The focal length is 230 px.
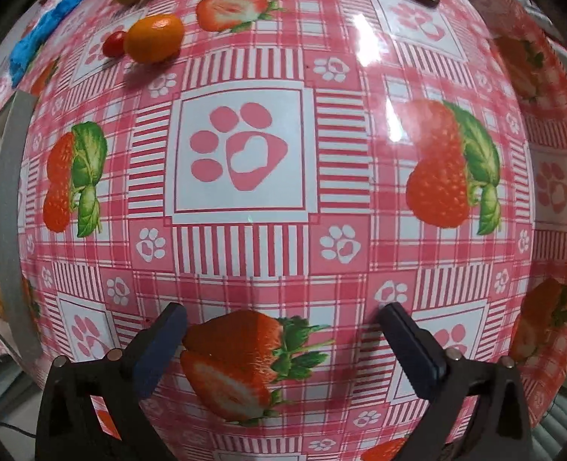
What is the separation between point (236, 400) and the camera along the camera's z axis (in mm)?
111

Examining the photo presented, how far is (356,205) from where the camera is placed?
0.349ft

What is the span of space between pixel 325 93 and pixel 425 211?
0.267 feet

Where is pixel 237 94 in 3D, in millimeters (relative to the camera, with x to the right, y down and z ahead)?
(-24, -71, 103)

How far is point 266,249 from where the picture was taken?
0.11 metres

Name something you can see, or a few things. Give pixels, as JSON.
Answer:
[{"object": "tomato", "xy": [114, 44]}, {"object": "tangerine", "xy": [154, 38]}]

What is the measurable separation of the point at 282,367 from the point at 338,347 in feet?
0.11

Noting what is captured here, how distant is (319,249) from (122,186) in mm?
115

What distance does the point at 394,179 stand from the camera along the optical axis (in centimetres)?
10.5

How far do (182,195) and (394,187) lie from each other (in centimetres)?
10.7

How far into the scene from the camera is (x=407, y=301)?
0.11 m

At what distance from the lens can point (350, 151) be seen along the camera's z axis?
0.344 feet

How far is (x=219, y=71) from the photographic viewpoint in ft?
0.34

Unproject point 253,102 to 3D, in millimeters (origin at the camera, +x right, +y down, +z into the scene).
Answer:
(-15, -65, 103)

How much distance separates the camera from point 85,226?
10.9 cm
